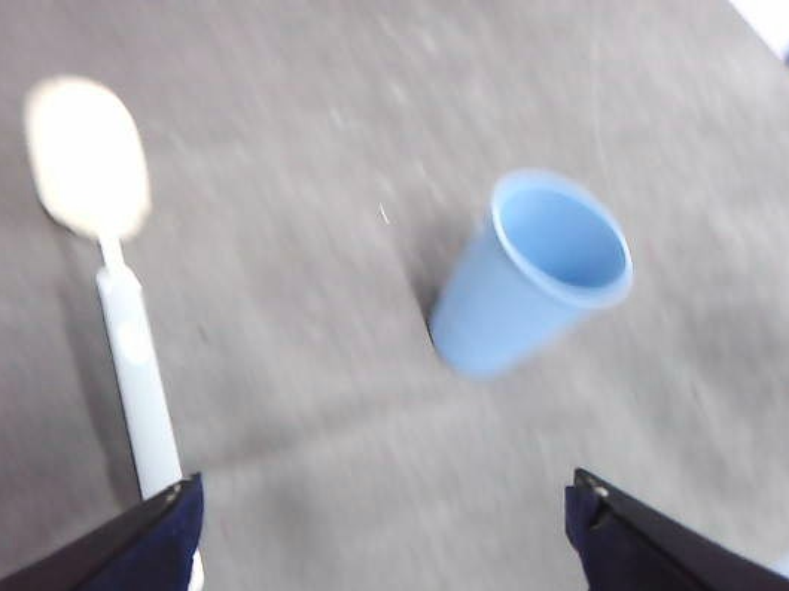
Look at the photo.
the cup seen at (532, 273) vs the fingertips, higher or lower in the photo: Higher.
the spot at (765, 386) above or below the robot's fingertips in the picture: Above.
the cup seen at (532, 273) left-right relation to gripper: Right.
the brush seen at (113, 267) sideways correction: 14 cm left.
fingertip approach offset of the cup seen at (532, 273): 20 cm.
